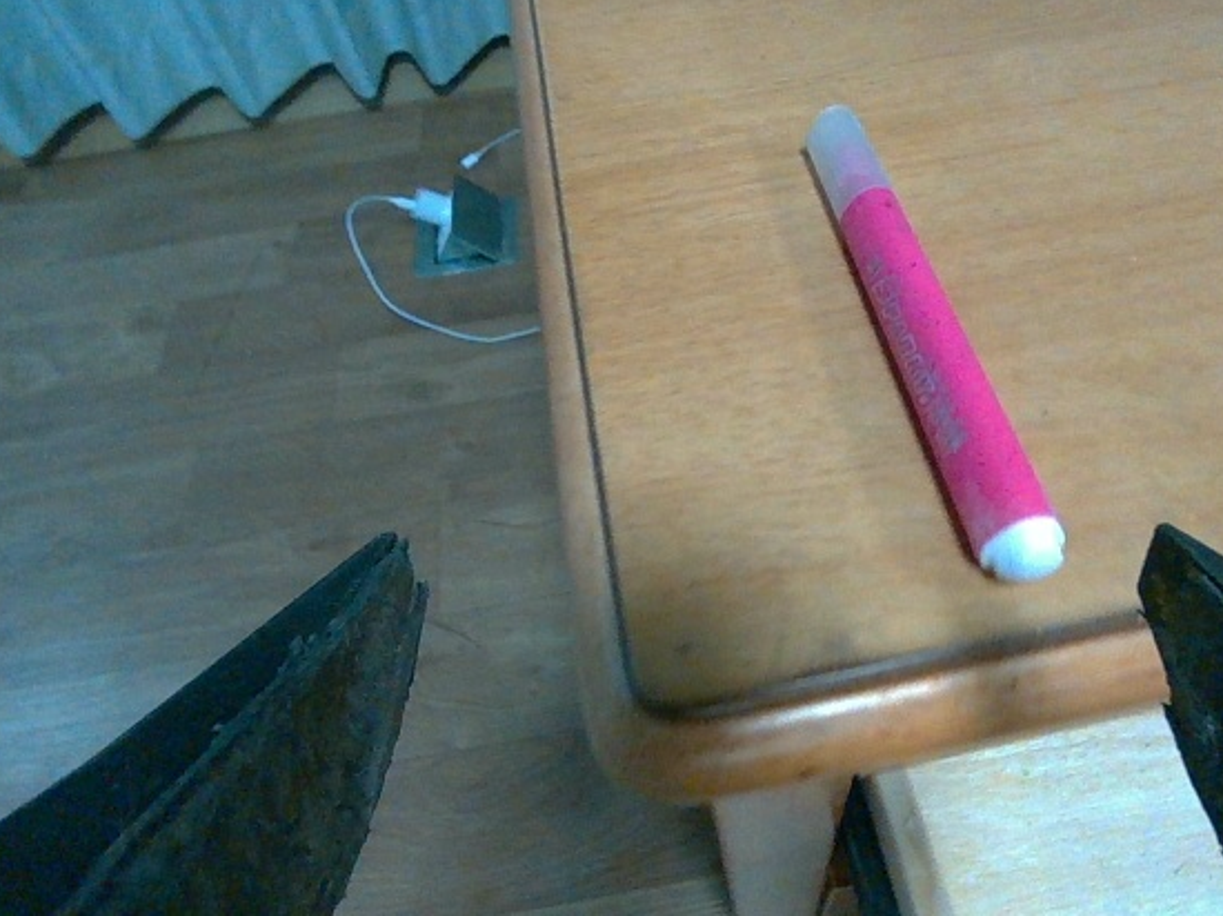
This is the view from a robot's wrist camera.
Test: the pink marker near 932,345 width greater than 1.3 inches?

nope

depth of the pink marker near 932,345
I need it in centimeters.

approximately 18.2 centimeters

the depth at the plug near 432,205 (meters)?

approximately 1.014 meters

